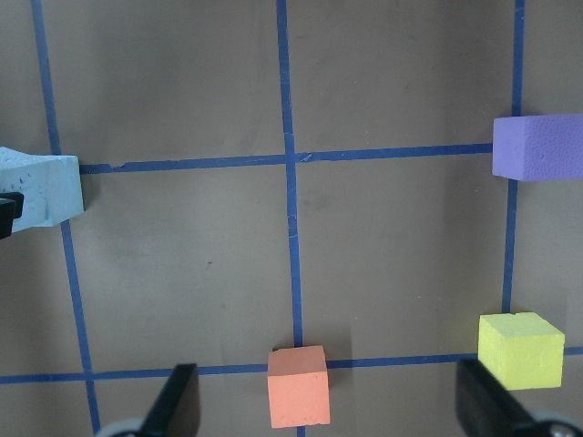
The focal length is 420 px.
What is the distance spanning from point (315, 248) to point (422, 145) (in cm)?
15.7

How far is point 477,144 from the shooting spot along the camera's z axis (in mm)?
444

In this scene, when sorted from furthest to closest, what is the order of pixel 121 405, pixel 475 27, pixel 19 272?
pixel 121 405
pixel 19 272
pixel 475 27

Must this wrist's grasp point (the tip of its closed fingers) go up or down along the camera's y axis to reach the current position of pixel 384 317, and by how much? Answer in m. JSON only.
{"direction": "down", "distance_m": 0.054}

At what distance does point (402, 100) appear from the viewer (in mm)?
435

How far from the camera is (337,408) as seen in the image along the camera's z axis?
49.9 centimetres

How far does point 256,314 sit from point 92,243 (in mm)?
196

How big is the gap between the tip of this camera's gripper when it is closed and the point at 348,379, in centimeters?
36.0

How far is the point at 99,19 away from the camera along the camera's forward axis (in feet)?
1.377

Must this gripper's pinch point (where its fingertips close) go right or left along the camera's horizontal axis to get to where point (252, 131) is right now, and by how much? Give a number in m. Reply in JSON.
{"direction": "left", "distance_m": 0.054}

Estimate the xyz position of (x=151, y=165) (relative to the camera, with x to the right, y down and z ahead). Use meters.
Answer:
(-0.149, -0.056, 0.447)

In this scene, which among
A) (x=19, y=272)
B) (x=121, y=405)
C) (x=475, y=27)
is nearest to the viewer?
(x=475, y=27)

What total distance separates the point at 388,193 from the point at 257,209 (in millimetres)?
142

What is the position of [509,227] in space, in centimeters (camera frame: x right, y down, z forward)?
(23.5, 0.9, 46.1)

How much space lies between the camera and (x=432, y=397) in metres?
0.497

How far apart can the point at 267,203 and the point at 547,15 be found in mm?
340

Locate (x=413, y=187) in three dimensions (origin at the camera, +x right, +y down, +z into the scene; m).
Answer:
(0.128, -0.034, 0.452)

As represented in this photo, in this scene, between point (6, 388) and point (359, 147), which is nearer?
point (359, 147)

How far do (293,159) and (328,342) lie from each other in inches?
8.32

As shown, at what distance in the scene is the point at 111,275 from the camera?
0.469 m

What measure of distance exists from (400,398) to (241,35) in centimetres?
43.8

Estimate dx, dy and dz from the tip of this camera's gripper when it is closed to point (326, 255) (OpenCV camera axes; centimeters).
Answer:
(2.5, -1.7, 30.5)

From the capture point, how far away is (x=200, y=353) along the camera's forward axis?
48.6 cm

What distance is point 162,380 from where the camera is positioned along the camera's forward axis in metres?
0.492

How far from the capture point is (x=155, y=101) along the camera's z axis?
1.426 feet

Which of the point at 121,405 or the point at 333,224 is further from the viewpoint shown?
the point at 121,405

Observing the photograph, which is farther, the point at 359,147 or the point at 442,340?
the point at 442,340
